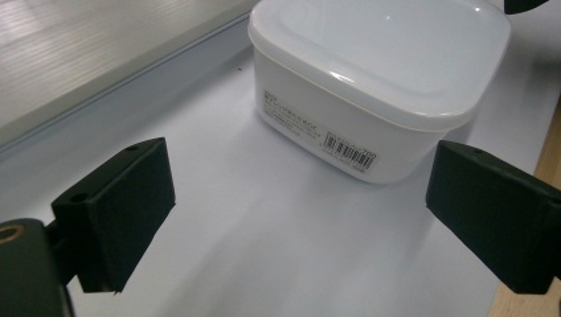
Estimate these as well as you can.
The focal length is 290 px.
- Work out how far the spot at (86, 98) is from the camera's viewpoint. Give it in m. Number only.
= 0.173
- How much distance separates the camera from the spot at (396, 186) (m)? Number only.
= 0.166
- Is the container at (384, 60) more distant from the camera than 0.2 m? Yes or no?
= no
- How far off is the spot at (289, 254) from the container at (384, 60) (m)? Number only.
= 0.101
